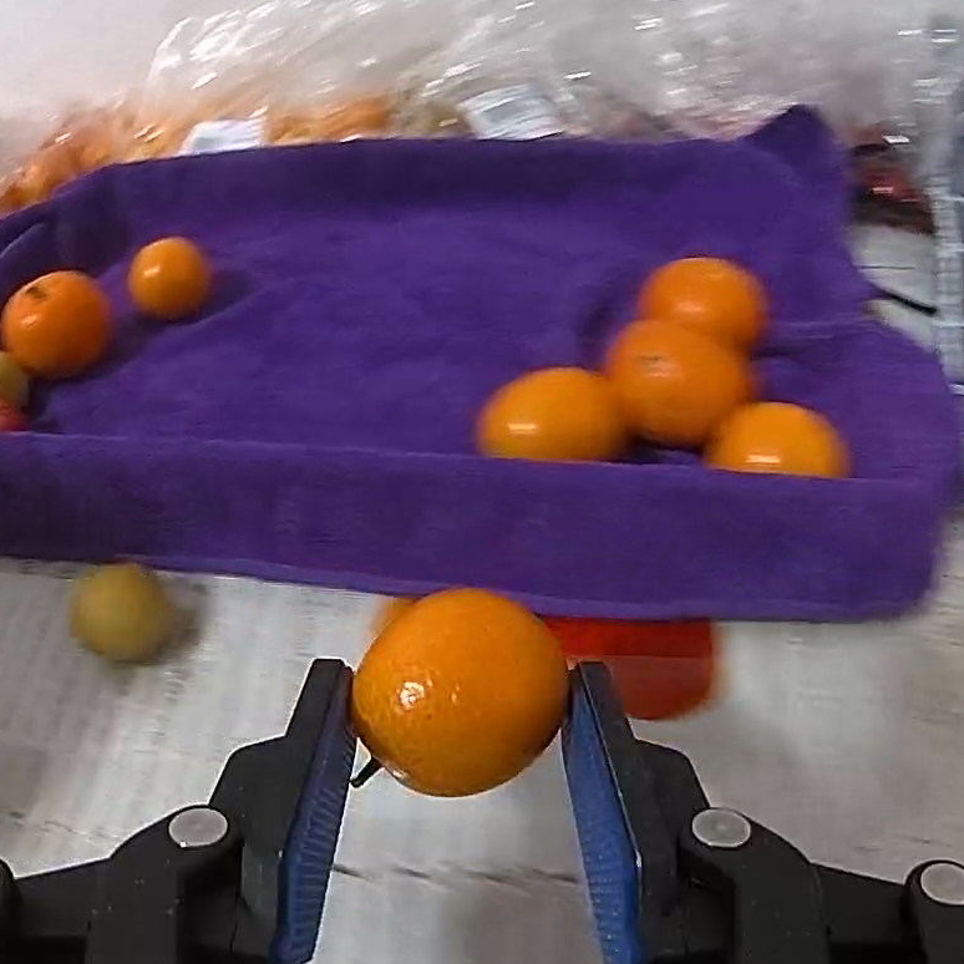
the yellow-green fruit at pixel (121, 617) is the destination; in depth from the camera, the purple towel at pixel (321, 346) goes closer
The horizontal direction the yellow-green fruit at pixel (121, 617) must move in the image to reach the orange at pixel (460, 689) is right.
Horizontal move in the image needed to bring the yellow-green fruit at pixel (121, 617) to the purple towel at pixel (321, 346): right.
